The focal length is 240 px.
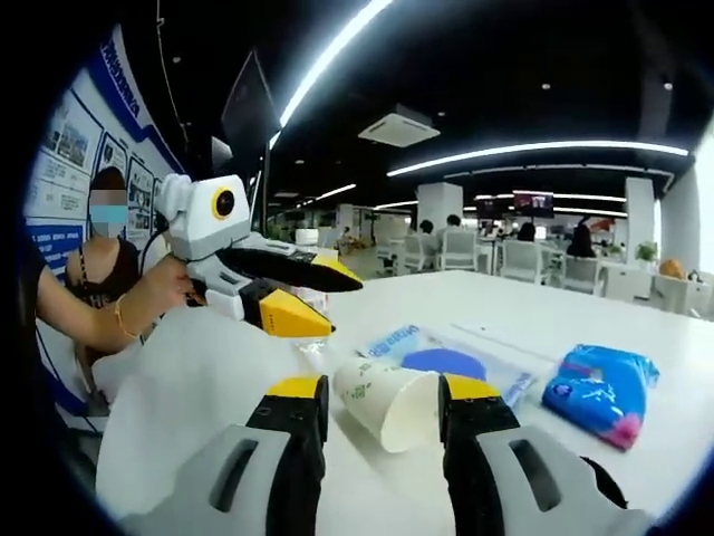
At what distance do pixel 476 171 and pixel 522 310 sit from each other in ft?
15.856

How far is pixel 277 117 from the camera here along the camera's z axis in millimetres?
592

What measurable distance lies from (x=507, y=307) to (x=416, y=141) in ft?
11.923

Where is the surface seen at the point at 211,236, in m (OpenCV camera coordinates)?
(-0.141, -0.030, 0.164)

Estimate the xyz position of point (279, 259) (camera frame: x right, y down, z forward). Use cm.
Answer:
(-9.4, -1.1, 21.3)

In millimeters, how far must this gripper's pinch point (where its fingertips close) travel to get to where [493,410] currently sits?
66

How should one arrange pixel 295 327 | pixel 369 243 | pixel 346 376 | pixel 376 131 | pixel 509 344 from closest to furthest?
pixel 295 327
pixel 346 376
pixel 509 344
pixel 376 131
pixel 369 243

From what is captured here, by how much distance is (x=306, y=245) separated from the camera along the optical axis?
315 millimetres

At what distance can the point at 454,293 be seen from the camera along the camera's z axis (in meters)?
0.703

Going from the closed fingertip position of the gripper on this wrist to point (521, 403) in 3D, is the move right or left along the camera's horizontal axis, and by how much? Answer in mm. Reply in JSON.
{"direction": "right", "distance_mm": 148}

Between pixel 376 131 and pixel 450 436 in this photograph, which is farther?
pixel 376 131

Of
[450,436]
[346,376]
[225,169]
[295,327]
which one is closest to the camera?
[450,436]

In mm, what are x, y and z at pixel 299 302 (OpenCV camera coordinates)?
(-53, 21, 154)

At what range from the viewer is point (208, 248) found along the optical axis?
164 millimetres

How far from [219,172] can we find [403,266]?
3.207 meters

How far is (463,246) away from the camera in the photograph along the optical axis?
2.930m

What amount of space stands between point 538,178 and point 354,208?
4131 millimetres

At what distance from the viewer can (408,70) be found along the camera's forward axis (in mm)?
1919

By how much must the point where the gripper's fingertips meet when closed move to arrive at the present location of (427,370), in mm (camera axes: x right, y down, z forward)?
(46, 59, 127)

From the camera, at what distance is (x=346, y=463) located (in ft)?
0.466

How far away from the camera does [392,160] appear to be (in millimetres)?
4594

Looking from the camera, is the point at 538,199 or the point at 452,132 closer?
the point at 538,199

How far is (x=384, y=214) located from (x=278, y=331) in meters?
5.222

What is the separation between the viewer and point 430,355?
0.935ft

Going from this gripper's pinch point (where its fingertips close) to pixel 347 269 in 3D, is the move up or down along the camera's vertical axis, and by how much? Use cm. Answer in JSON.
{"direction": "up", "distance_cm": 5.7}

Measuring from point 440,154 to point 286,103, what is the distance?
9.790ft
